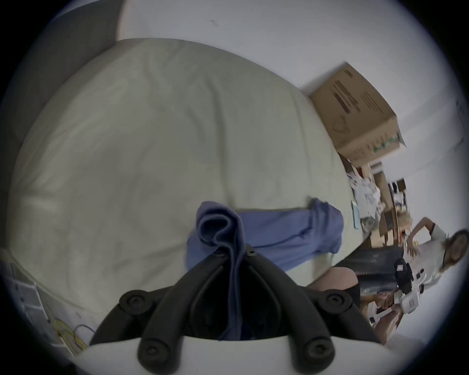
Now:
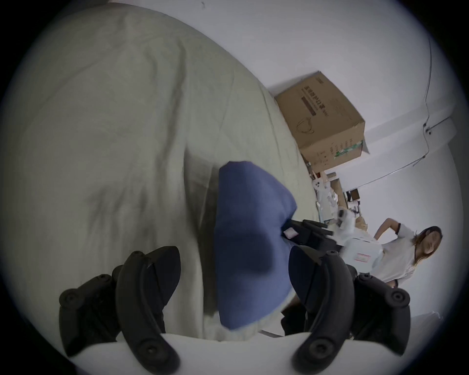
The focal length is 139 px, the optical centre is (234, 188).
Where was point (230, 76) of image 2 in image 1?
[259, 101]
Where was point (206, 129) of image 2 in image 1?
[243, 171]
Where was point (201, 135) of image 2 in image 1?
[240, 178]
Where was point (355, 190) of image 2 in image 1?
[401, 180]
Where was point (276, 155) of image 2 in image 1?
[303, 169]
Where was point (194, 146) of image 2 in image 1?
[237, 188]
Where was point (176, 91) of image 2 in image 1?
[220, 147]
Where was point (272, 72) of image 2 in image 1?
[301, 72]
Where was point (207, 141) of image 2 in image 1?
[244, 181]
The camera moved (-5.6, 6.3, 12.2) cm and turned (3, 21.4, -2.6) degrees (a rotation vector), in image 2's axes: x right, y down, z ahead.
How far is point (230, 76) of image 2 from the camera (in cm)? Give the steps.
Match in image 1: (259, 101)
Lens distortion: too large to triangulate
Depth ≈ 37.3 cm
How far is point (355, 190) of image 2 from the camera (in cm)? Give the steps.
Match in image 1: (401, 180)
Lens distortion: too large to triangulate
Depth ≈ 213.9 cm
